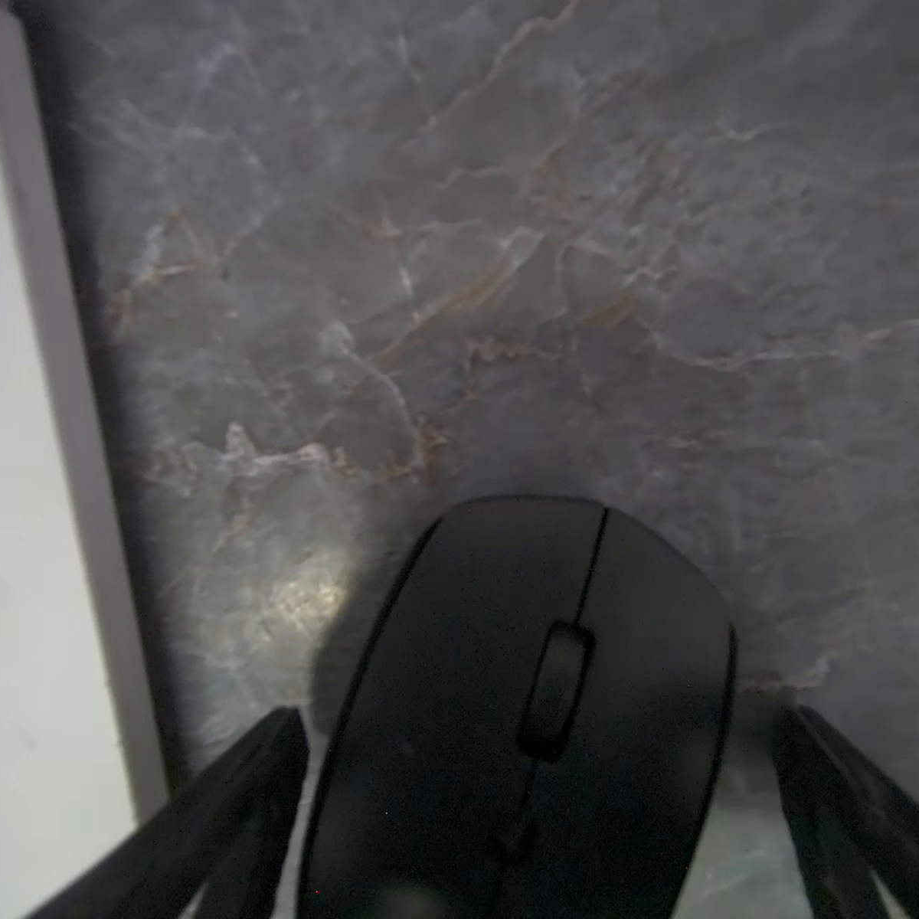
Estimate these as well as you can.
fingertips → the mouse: 2 centimetres.
